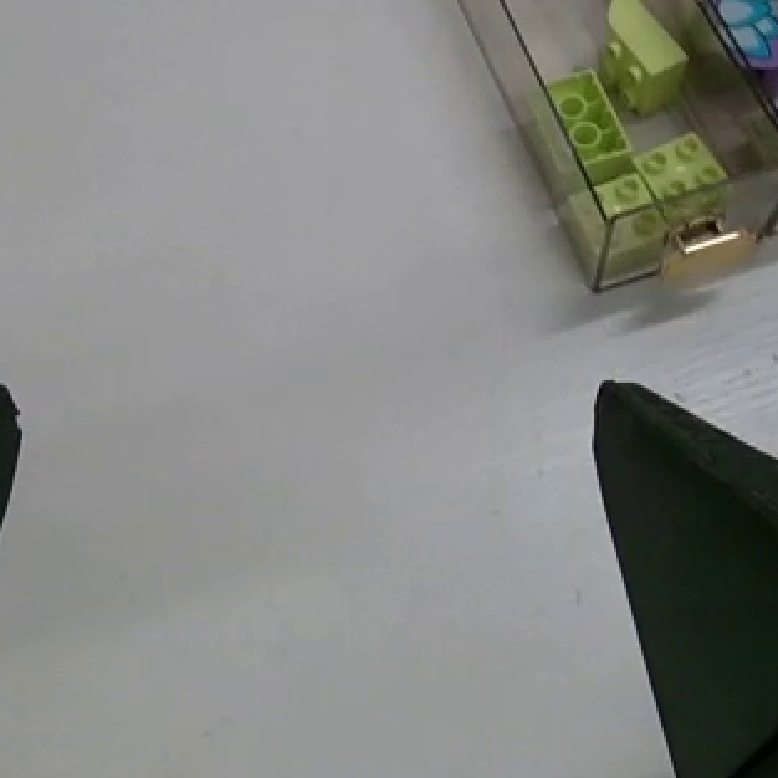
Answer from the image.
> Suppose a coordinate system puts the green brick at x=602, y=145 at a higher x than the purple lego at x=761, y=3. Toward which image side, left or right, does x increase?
left
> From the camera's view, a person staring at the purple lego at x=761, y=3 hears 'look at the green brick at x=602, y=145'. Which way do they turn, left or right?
left
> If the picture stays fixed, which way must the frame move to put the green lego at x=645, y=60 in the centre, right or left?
right
